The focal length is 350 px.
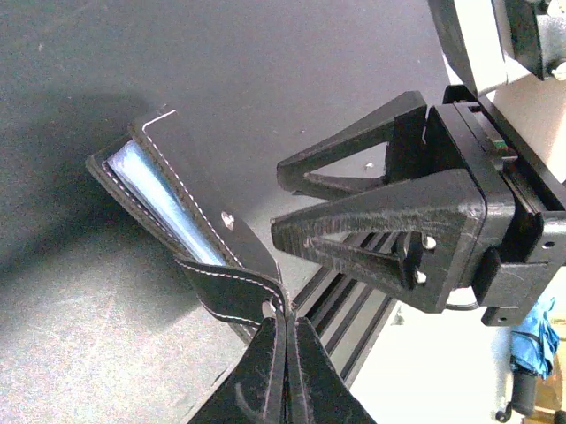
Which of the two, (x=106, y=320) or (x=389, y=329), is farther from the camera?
(x=389, y=329)

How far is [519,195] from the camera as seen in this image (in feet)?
0.380

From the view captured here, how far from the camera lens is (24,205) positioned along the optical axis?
0.443ft

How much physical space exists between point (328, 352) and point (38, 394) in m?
0.183

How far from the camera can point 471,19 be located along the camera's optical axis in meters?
0.107

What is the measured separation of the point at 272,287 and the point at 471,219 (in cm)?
6.7

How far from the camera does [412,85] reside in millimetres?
435

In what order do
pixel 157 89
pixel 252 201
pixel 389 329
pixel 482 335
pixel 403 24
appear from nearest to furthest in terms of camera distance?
pixel 157 89, pixel 252 201, pixel 389 329, pixel 403 24, pixel 482 335

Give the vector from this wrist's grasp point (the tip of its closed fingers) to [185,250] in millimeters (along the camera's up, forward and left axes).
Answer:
(20, 32, 37)

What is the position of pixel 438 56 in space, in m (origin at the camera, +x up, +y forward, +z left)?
(0.239, 0.521, -0.234)

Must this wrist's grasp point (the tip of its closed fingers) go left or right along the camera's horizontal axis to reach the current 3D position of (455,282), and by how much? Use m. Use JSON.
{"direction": "right", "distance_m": 0.066}

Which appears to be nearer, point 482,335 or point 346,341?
point 346,341

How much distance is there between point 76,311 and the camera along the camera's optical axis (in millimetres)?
144

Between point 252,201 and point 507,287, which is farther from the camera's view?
point 252,201

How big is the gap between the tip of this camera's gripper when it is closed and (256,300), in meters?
0.014

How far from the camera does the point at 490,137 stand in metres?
0.130

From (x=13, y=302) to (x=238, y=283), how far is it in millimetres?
93

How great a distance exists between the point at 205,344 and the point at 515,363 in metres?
0.679

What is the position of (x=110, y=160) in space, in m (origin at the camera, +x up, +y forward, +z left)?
(0.018, 0.116, 0.058)

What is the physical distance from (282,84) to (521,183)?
180mm

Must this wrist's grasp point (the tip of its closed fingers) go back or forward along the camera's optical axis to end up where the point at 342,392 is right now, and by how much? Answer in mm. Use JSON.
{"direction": "back", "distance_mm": 40}

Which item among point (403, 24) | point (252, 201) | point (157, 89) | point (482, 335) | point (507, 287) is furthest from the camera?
point (482, 335)

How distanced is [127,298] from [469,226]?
0.145 m

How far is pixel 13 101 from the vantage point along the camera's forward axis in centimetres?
13.6

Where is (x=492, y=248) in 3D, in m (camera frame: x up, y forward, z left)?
(-0.012, 0.120, -0.073)

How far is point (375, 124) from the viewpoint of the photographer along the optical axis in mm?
162

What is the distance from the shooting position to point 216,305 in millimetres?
119
